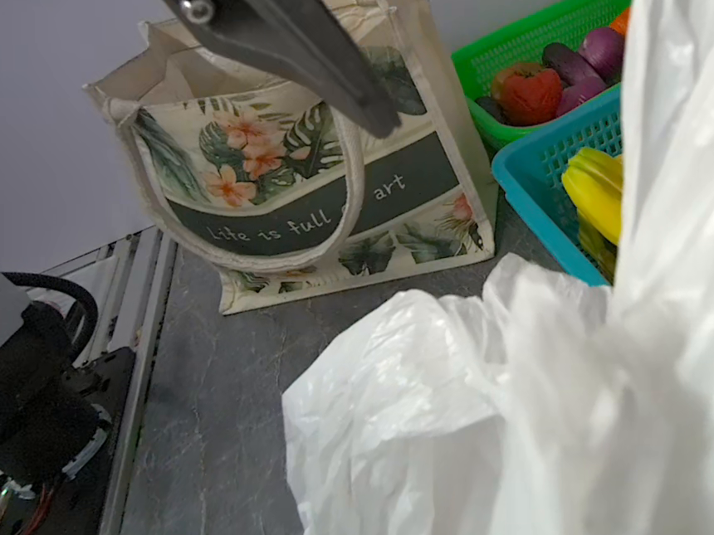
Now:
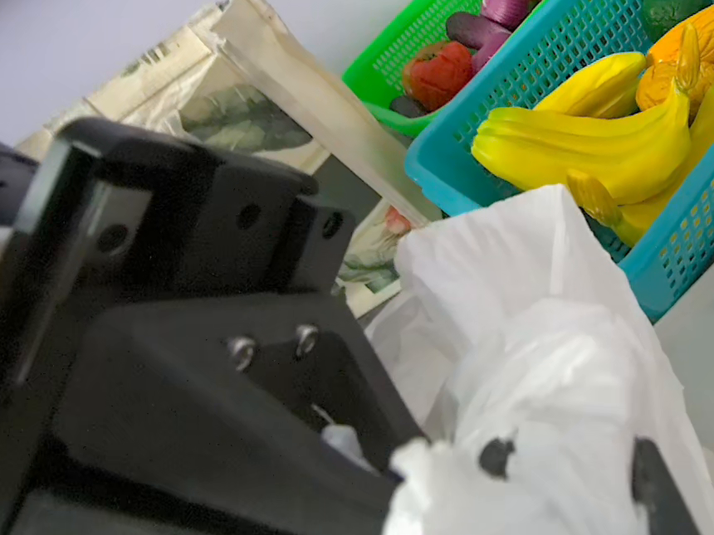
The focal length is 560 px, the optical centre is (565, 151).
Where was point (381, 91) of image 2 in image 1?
[471, 86]
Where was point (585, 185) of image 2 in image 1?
hidden
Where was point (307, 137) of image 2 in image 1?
[422, 110]
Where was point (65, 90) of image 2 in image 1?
out of view
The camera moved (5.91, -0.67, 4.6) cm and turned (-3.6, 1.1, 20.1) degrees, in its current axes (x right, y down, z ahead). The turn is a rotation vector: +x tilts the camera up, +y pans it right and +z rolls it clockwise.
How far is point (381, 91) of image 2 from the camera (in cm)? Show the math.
In image 1: (471, 86)
Lens distortion: small
Without the rotation = (471, 86) rotated by (3.6, -1.1, -20.1) degrees = (436, 89)
Parallax in x = 436 - 381 = 55 px
Pixels from centre = 436 - 565 = -129 px
Depth = (focal length * move right - pixels from centre * move ahead) / parallax = (560 * 5.91 - (-129) * 4.6) / 55 = (3309.6 - (-593.4)) / 55 = 3903 / 55 = 71.0 cm
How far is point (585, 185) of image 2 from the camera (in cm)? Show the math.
In image 1: hidden, so can't triangulate
Estimated depth: about 33.8 cm
